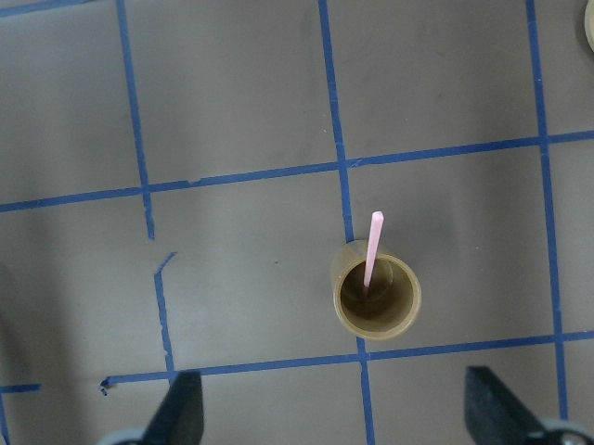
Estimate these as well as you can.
What distance separates the spot at pixel [440, 44] from the camera?
[a] 149.6 inches
[b] 76.2 inches
[c] 19.8 inches
[d] 38.9 inches
c
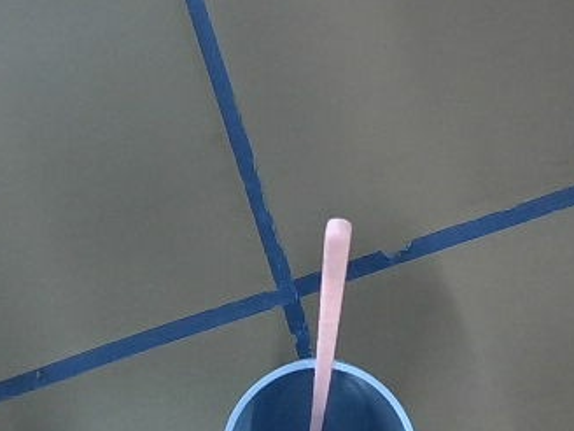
What distance separates the spot at pixel [111, 353] from the camera?
[a] 17.3 inches
[b] 7.3 inches
[c] 26.6 inches
[d] 11.2 inches
a
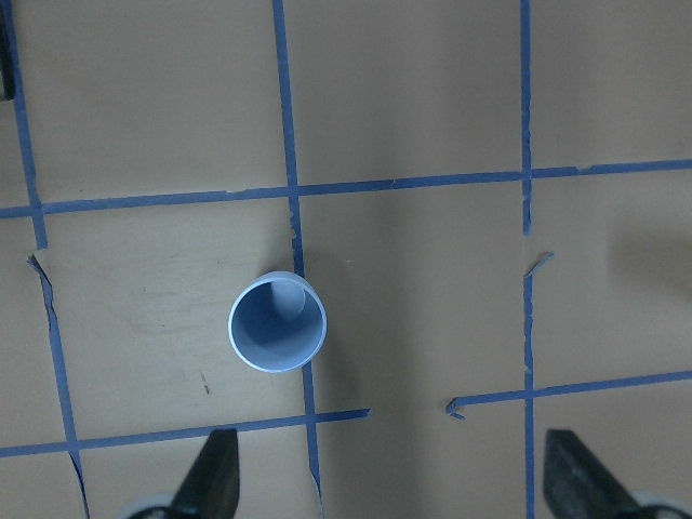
What distance separates the spot at pixel [356, 249] from the camera?
[a] 28.9 inches
[b] 20.1 inches
b
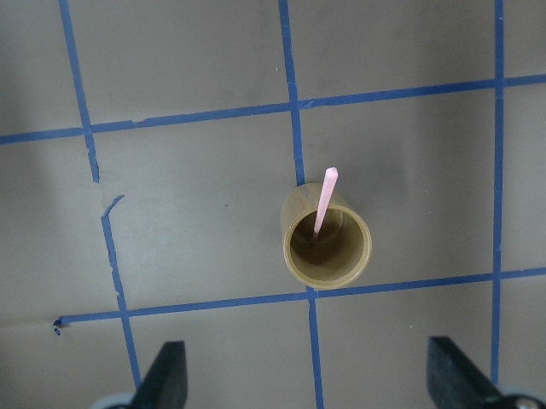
What distance separates the spot at pixel [384, 179] from the camera?
[a] 18.9 inches
[b] 10.7 inches
a
